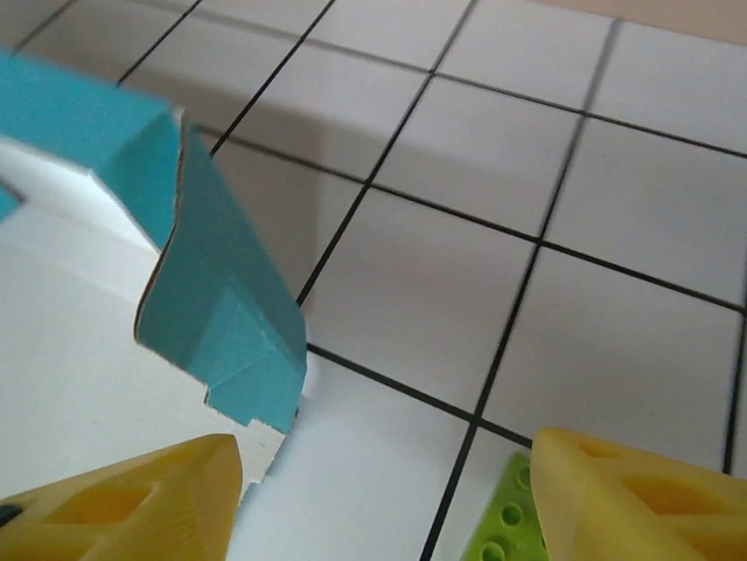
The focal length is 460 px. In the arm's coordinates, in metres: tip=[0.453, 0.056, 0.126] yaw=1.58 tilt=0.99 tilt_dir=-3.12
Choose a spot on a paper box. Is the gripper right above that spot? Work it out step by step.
Paper box: pixel (128, 242)
Spot straight below the gripper: (389, 506)
Gap right in the image ~ -0.141 m
Gap up in the image ~ 0.135 m
Image right, in the arm's axes = (cos(yaw), sin(yaw)) = (cos(1.58), sin(1.58)) = (-0.009, 1.000)
Image up, in the arm's axes = (-sin(yaw), cos(yaw)) = (-1.000, -0.009)
Move = gap right * image right + gap up * image up = -0.141 * (-0.009, 1.000) + 0.135 * (-1.000, -0.009) = (-0.134, -0.142) m
New position = tip + move = (0.453, 0.056) + (-0.134, -0.142) = (0.319, -0.086) m
Length of the move = sqrt((-0.134)**2 + (-0.142)**2) = 0.195 m
Lined up (within 0.02 m)? 0.195 >= 0.02, so no
